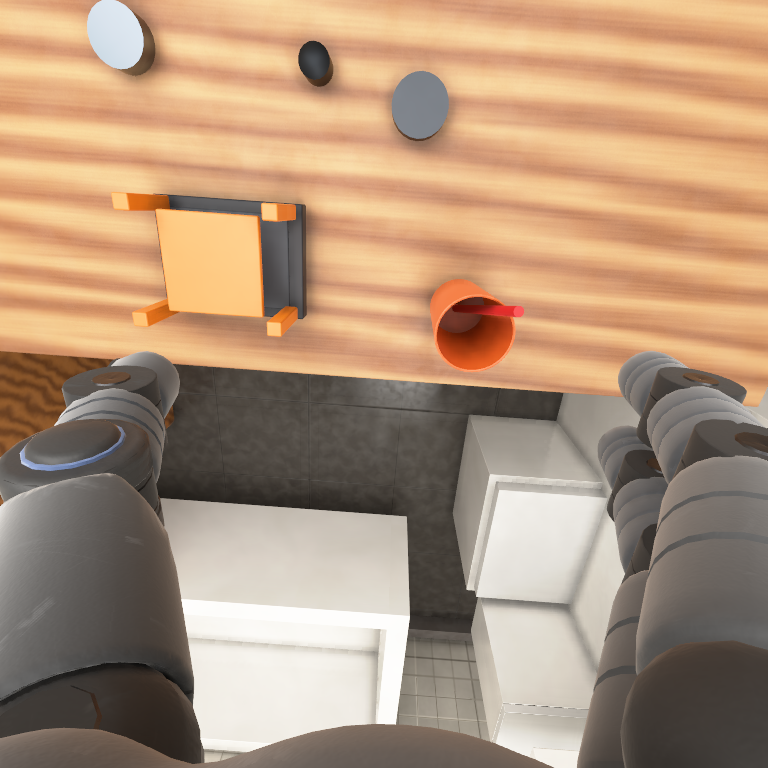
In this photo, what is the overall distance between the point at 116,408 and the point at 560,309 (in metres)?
0.52

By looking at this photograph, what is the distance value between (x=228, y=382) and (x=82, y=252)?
949 mm

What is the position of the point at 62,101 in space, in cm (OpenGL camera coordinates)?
(-35.5, 31.2, -45.3)

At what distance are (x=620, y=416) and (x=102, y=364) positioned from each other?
1371 mm

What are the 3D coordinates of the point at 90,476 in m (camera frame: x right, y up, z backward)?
(-0.056, -0.018, -0.078)

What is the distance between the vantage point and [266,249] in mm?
483

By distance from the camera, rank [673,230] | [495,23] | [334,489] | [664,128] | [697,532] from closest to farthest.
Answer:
[697,532], [495,23], [664,128], [673,230], [334,489]

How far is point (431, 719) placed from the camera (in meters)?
1.53

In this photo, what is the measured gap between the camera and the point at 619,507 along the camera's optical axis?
0.12 meters

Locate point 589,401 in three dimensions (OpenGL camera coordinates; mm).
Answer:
(616, -52, -1230)

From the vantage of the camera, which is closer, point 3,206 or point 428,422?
point 3,206

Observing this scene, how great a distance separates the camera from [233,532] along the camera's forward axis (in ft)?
4.47

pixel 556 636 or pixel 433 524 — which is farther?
pixel 433 524

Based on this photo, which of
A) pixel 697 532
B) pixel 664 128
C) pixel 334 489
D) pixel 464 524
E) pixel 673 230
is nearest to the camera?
pixel 697 532

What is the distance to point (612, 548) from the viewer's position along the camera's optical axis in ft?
3.47

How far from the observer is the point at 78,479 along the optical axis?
77 mm

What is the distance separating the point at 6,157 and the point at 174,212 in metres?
0.25

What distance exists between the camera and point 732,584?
0.05m

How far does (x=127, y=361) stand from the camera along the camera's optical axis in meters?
0.14

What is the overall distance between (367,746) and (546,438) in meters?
1.41

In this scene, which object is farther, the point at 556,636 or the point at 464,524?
the point at 464,524

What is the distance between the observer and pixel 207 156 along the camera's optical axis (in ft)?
1.54

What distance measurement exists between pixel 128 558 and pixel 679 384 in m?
0.13
